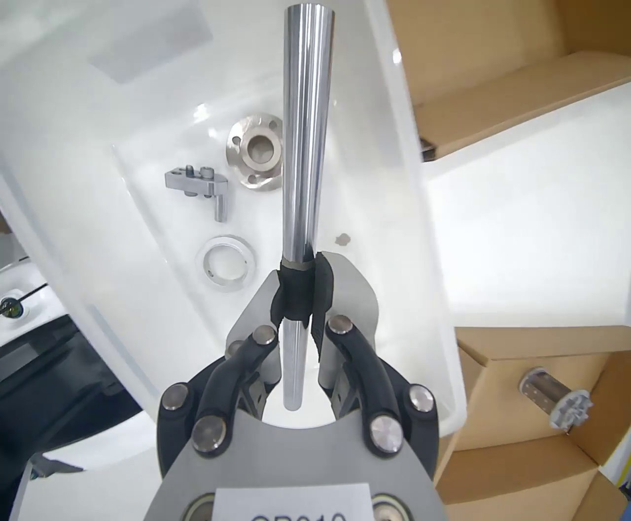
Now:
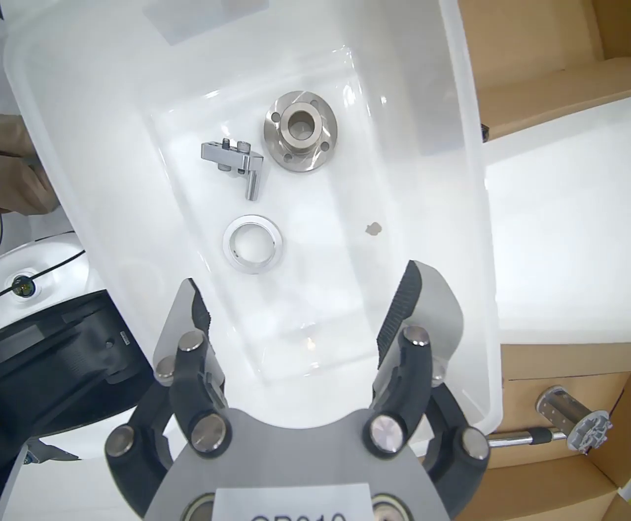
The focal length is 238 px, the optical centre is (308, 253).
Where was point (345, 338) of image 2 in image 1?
hidden
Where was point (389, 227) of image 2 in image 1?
[357, 237]
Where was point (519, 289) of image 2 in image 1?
[486, 285]
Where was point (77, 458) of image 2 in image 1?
[81, 469]
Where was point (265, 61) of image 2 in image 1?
[222, 86]
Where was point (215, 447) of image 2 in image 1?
on the gripper
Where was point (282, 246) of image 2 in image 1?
[254, 263]
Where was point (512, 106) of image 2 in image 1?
[462, 120]
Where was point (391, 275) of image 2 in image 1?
hidden
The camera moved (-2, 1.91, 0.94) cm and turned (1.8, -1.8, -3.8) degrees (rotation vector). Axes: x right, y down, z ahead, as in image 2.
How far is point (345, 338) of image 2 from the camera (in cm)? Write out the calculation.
Same point in image 1: hidden, so can't triangulate
Estimated depth ~ 24.2 cm
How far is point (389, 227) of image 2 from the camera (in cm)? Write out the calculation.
Same point in image 1: (357, 237)
Lens distortion: small
Corrected for the turn = (357, 237) rotated by (-1.8, 1.8, 3.8) degrees = (365, 248)
Shift in x = 365 - 389 = -24 px
Pixels from centre = 365 - 308 = 57 px
Depth = (focal length * move right - pixels from centre * move ahead) / shift = (238 * (-2) - 57 * 0.94) / (-24) = (-476 - 53.58) / (-24) = -529.58 / (-24) = 22.1 cm
